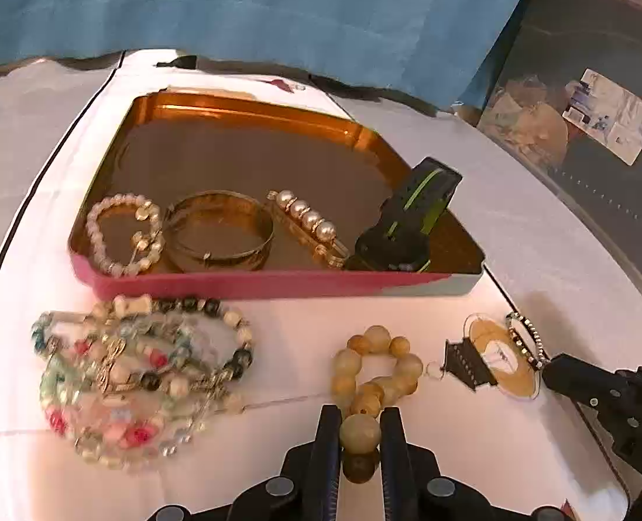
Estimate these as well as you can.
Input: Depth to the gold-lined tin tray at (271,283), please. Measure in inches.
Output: Depth: 6.4 inches.
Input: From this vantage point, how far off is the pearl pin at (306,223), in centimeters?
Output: That's 21.9 centimeters.
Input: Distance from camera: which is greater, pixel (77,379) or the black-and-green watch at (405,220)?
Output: It's the black-and-green watch at (405,220).
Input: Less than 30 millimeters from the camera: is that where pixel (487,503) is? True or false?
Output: False.
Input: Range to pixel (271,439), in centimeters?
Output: 11.8 centimeters from the camera.
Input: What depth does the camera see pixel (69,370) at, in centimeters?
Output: Roughly 10.9 centimeters from the viewpoint.
